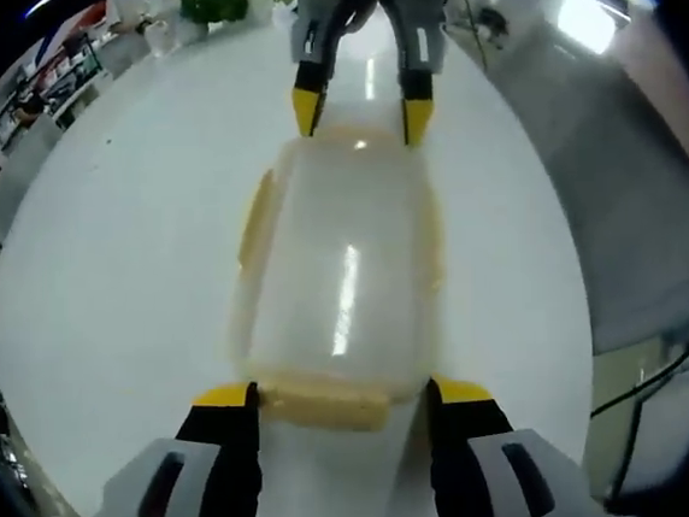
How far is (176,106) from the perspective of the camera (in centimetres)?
25.0

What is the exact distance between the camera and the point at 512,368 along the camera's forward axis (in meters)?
0.120

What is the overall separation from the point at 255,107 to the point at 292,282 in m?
0.202

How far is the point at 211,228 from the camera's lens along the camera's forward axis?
0.524ft

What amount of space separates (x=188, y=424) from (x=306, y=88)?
0.678 feet

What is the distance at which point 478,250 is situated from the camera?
0.503ft

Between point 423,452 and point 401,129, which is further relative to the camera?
point 401,129

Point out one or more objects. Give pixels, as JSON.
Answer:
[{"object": "clear box", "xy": [336, 282]}, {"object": "white table", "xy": [117, 276]}]

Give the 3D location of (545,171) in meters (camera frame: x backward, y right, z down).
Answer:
(-0.195, 0.211, -0.092)

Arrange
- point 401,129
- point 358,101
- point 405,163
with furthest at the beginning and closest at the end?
1. point 358,101
2. point 401,129
3. point 405,163

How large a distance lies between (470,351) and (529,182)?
0.170 metres

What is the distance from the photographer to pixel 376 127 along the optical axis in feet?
0.673

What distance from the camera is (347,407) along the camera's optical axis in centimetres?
11.4

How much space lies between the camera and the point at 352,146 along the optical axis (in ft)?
0.630

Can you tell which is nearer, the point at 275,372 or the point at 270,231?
the point at 275,372

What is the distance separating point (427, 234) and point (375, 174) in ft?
0.193

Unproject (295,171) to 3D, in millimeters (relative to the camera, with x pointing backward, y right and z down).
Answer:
(-180, -36, -64)

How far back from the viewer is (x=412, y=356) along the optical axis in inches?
4.96
